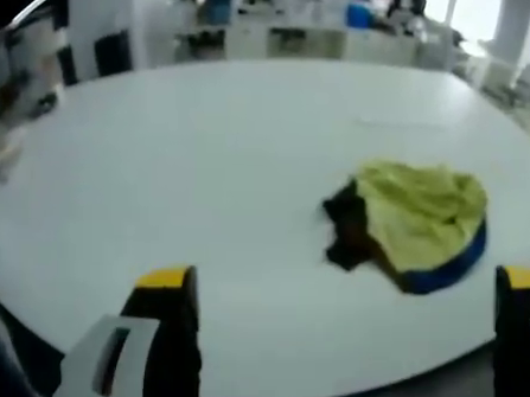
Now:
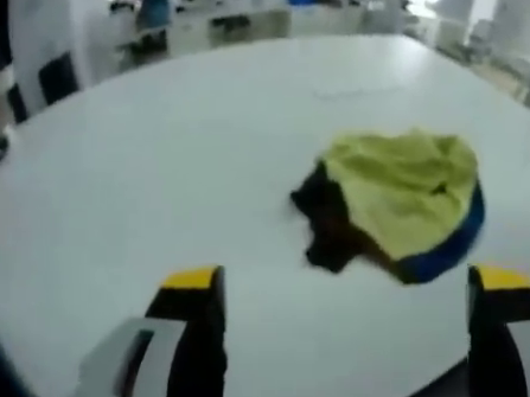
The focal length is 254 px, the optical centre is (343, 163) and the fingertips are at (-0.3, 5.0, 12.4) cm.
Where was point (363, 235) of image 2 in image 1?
[377, 246]
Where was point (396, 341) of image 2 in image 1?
[387, 337]
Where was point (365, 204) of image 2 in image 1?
[383, 221]
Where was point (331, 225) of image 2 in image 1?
[352, 232]
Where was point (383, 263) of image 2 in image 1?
[389, 272]
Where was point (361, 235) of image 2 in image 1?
[375, 245]
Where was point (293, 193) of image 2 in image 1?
[325, 201]
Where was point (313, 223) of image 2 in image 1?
[338, 227]
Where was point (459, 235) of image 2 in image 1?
[458, 261]
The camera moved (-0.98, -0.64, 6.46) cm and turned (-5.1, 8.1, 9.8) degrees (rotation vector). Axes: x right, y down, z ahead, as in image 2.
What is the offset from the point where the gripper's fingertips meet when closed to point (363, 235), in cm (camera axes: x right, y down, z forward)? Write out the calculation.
Match in image 1: (377, 246)
Lens distortion: too large to triangulate
Estimated depth ≈ 29.8 cm
Right of the camera ≈ 2.4 cm
Down from the camera ≈ 8.6 cm
From the fingertips = (right, down, depth) − fingertips = (2.4, 8.6, 29.8) − (-0.3, 5.0, 12.4) = (2.7, 3.6, 17.4) cm
Is that point where the fingertips would close? no
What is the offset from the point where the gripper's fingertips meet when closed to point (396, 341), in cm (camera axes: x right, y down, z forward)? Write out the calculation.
Match in image 1: (387, 337)
Lens distortion: too large to triangulate
Estimated depth ≈ 21.8 cm
Right of the camera ≈ 5.7 cm
Down from the camera ≈ 19.1 cm
From the fingertips = (right, down, depth) − fingertips = (5.7, 19.1, 21.8) − (-0.3, 5.0, 12.4) = (6.0, 14.1, 9.4) cm
Is that point where the fingertips would close? no
